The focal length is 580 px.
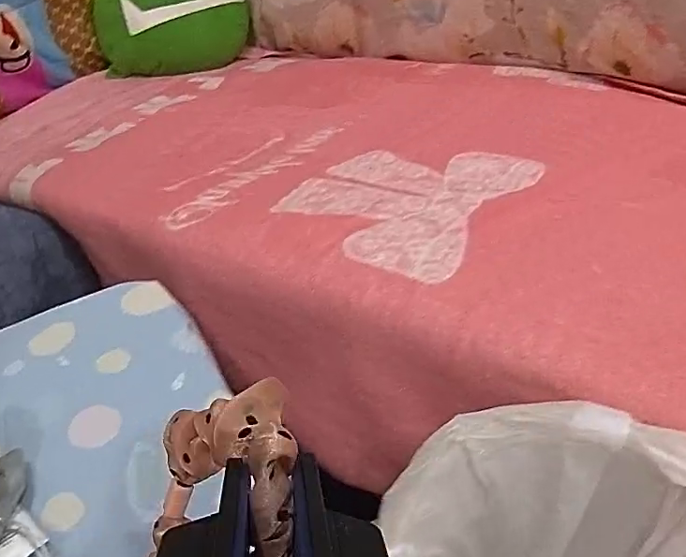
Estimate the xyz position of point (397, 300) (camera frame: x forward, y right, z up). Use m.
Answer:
(0.463, 0.044, -0.018)

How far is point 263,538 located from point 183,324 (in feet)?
1.48

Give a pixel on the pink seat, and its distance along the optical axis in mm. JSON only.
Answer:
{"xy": [598, 286], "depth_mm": 450}

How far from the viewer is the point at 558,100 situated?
812 millimetres

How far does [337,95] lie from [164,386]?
613mm

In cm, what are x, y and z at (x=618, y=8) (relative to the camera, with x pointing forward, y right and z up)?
(78.8, 45.1, 43.8)

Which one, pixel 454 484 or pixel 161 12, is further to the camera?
pixel 161 12

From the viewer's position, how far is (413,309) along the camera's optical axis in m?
0.46

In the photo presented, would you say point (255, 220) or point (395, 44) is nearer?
point (255, 220)

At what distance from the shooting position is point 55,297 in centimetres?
81.4

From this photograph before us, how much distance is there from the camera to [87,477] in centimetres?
37.5

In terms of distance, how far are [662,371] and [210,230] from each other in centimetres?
43.5

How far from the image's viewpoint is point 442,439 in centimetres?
35.7

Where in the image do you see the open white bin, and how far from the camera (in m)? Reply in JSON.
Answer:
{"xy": [598, 549], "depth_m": 0.401}

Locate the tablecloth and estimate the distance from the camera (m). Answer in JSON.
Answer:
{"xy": [82, 399], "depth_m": 0.445}

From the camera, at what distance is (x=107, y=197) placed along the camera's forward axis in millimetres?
694

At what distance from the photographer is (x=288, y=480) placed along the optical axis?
113 millimetres

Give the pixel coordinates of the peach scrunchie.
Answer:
(242, 446)

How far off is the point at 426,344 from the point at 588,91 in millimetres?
626

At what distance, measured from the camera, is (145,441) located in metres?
0.40
